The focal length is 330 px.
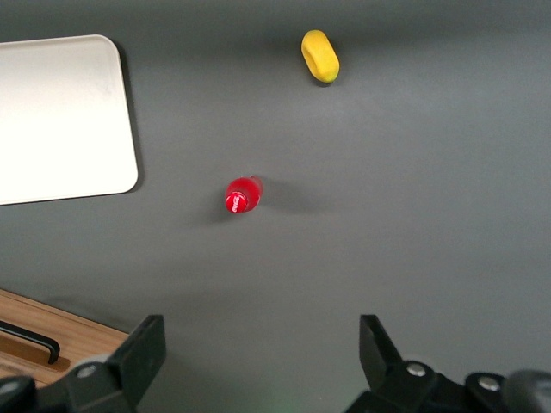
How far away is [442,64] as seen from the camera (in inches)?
23.38

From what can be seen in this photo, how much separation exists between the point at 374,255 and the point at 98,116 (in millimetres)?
570

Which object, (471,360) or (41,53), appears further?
(471,360)

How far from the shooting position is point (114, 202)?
609 mm

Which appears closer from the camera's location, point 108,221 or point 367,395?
point 367,395

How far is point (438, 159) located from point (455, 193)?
2.90 inches

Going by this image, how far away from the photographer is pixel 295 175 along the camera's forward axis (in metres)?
0.613

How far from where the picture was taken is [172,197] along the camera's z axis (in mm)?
611

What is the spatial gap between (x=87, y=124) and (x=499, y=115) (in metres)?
0.753

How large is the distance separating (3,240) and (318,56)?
0.661 meters

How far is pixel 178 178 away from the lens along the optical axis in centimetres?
60.6

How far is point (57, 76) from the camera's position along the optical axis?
57.6 cm

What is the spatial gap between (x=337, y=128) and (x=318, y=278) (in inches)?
11.23

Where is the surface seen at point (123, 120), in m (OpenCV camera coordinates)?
(-0.279, -0.154, 0.590)

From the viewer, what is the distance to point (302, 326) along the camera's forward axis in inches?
25.77

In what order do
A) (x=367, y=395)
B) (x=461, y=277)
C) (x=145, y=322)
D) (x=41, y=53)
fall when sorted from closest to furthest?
1. (x=367, y=395)
2. (x=145, y=322)
3. (x=41, y=53)
4. (x=461, y=277)

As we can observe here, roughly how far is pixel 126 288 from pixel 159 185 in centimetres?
21.0

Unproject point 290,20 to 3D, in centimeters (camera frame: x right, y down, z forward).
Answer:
(2.0, -32.7, 57.6)

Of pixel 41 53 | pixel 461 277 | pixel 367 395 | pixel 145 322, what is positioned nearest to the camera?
pixel 367 395

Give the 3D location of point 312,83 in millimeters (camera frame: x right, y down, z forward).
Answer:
(60, -222, 591)

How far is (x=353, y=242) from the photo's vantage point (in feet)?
2.080

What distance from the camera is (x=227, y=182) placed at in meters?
0.610
